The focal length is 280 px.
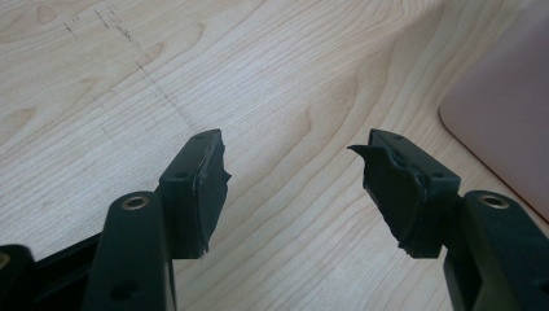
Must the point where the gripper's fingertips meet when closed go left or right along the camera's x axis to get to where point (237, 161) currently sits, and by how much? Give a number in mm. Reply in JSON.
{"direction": "left", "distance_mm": 27}

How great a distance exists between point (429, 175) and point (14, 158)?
0.626 ft

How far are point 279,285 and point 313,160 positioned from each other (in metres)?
0.08

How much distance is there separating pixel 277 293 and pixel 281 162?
0.07 metres

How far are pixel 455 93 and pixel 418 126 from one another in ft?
0.10

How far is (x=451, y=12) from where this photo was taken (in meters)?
0.26

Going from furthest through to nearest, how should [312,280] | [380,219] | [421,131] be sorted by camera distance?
[421,131]
[380,219]
[312,280]

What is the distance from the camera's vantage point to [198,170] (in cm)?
8.2

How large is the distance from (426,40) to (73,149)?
0.27m

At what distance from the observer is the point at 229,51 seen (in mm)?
196

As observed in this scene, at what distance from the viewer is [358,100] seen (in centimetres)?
20.3

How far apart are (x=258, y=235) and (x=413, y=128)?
5.34 inches

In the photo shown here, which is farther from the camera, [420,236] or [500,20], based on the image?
[500,20]

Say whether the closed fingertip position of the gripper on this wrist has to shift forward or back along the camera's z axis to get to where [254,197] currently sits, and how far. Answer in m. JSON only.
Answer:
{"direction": "forward", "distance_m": 0.055}

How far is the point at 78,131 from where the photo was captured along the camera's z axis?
0.16 m

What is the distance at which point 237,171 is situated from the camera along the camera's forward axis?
16.6cm

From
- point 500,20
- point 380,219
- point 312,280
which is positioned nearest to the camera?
point 312,280

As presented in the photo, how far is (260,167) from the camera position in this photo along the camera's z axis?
0.17 m

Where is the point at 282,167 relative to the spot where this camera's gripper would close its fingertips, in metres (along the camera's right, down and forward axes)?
(0.000, 0.012, 0.065)

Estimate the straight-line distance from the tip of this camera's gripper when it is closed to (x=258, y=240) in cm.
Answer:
7.1

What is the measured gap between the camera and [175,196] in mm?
77

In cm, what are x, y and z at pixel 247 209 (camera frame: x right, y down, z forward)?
(-1.5, 3.0, 16.0)

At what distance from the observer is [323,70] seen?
206mm

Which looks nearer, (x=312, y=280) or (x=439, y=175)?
(x=439, y=175)

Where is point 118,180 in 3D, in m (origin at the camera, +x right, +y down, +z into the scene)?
(-0.085, 0.014, 0.152)

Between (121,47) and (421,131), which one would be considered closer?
(121,47)

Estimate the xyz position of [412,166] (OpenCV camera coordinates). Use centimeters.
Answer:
(4.1, 0.3, 8.3)
